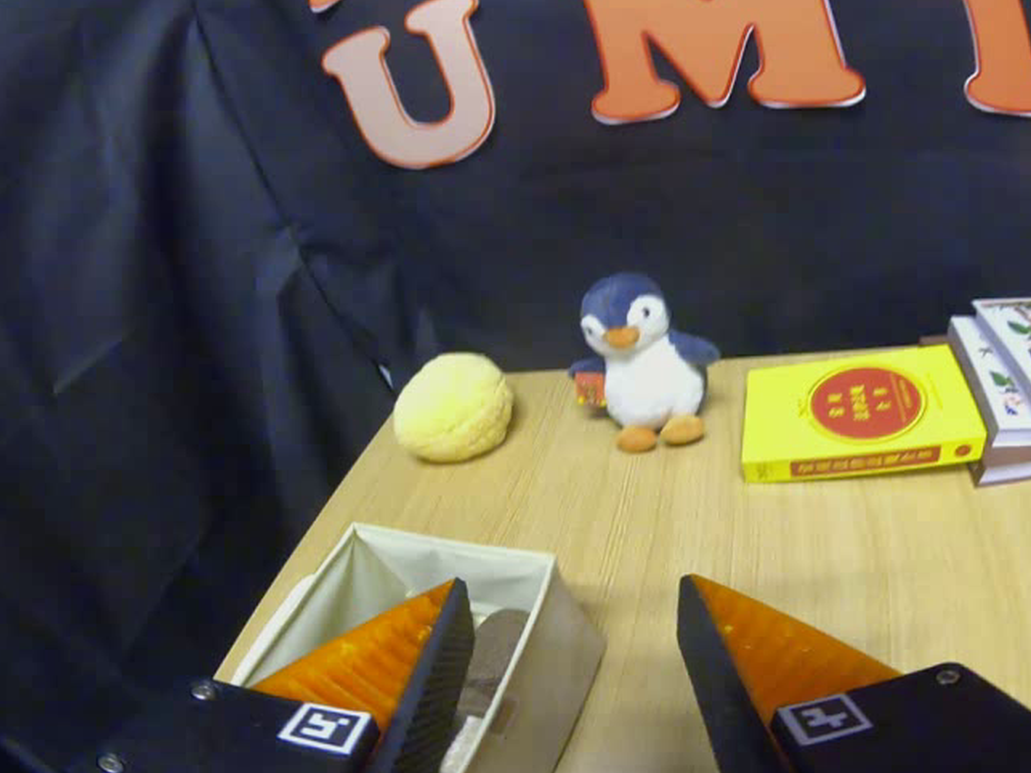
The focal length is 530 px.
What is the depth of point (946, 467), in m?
0.459
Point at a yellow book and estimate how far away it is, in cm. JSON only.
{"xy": [868, 412], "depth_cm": 50.0}
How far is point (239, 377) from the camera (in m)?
0.892
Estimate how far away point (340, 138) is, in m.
0.775
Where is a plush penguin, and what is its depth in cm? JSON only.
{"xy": [646, 364], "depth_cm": 59.4}
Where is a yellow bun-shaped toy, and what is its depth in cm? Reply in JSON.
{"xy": [454, 404], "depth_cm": 63.4}
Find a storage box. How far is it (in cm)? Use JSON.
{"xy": [384, 565], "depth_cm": 42.2}
